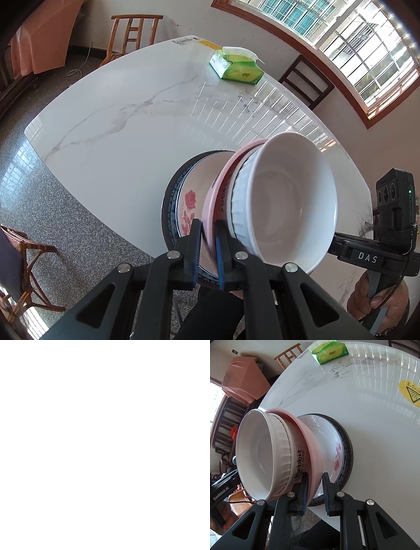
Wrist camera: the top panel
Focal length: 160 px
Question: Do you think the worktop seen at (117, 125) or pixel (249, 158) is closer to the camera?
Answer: Pixel (249, 158).

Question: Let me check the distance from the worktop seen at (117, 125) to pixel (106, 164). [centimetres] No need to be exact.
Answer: 7 cm.

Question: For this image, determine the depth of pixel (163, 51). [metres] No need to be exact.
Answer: 0.35 m.

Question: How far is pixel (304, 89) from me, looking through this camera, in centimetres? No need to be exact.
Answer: 88 cm.

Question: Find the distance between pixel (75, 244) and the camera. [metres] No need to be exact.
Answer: 0.62 m.

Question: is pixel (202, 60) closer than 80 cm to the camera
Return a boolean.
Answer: True

